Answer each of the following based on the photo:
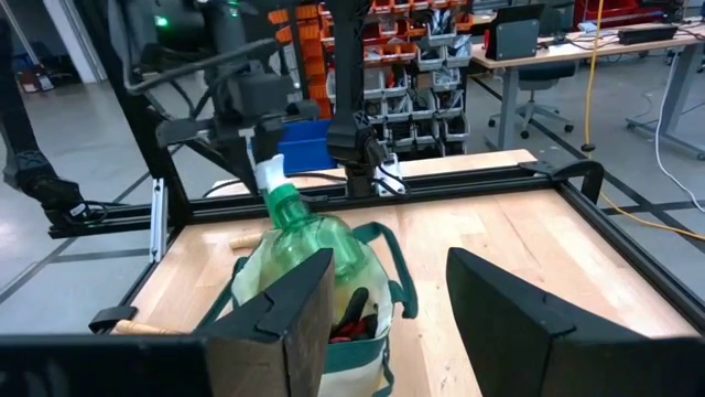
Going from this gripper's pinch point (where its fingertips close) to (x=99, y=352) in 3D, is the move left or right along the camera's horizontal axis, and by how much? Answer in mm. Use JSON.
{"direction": "left", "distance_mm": 36}

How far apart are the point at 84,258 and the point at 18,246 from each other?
0.660 meters

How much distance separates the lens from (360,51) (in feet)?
1.913

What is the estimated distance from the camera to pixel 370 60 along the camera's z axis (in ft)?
6.933

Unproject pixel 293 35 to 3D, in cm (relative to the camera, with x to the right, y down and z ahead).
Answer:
(-41.9, -113.7, 244.5)

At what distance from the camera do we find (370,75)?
2.190 m

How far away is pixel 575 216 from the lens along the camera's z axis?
0.584m

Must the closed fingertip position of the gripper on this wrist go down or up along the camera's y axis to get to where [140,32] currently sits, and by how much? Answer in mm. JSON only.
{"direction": "up", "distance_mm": 165}

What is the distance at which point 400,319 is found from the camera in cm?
45.1

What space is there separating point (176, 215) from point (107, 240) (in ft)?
6.784

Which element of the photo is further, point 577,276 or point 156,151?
point 156,151

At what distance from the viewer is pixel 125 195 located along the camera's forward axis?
2.723 meters

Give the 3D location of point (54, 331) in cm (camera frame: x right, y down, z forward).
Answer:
(-141.4, 61.6, 165.9)

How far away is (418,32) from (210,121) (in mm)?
1952

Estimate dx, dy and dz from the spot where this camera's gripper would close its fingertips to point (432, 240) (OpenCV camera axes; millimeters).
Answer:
(116, 47, 469)

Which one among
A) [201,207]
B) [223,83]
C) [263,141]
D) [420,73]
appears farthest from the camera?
[420,73]

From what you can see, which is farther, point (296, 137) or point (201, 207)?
point (296, 137)

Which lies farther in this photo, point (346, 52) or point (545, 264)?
point (346, 52)

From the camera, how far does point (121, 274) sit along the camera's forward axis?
1984mm

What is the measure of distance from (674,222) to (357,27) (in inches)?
83.79

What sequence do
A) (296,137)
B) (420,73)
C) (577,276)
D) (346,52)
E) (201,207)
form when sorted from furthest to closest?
(296,137)
(420,73)
(201,207)
(346,52)
(577,276)

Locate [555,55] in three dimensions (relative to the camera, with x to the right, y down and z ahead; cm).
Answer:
(113.0, -81.2, 197.6)

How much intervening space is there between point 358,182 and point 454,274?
57.4 cm

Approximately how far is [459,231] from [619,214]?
6.143ft

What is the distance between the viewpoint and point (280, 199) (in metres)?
0.361

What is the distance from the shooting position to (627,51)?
77.52 inches

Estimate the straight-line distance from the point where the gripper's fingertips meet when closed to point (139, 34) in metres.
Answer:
0.327
